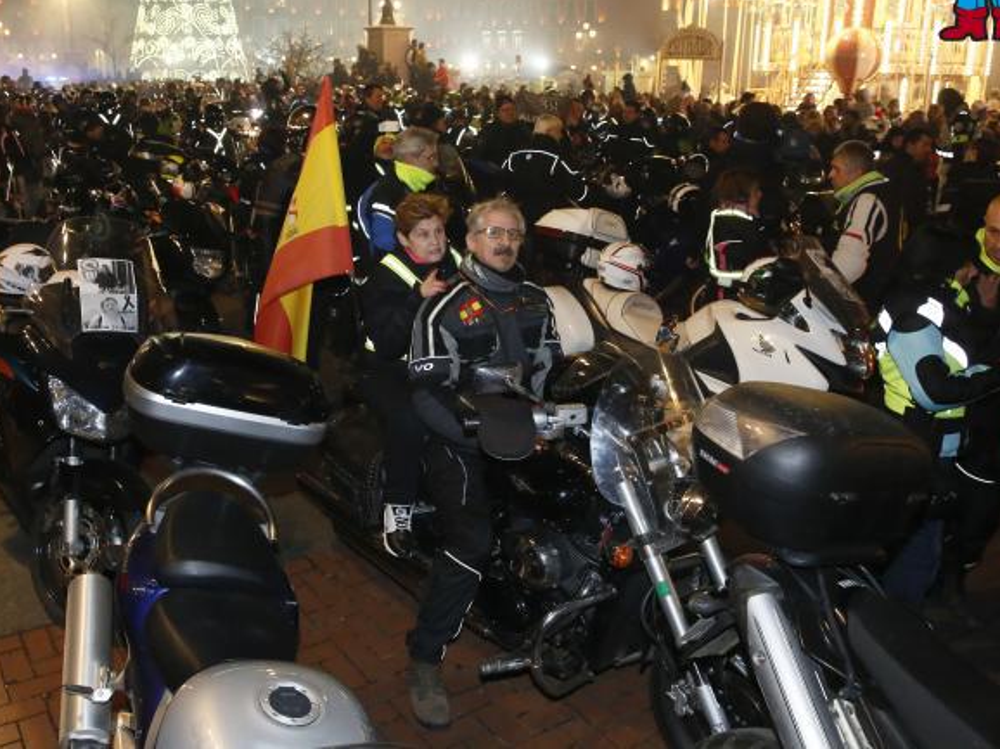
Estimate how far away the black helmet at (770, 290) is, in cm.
386.9
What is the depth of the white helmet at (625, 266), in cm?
518.8
